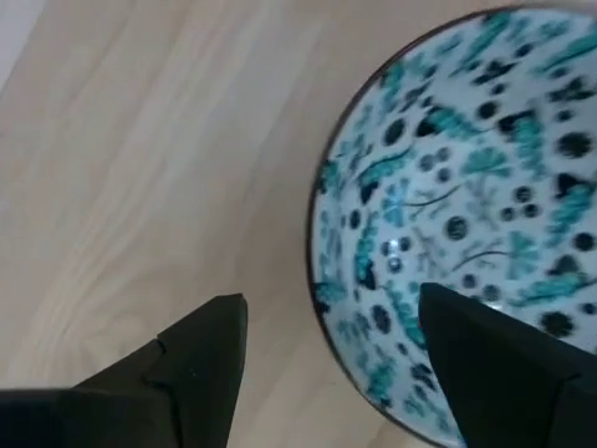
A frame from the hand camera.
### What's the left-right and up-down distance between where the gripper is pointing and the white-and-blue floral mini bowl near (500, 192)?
6.9 cm right; 1.6 cm up

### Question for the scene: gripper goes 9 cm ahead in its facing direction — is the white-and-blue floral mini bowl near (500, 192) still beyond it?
no

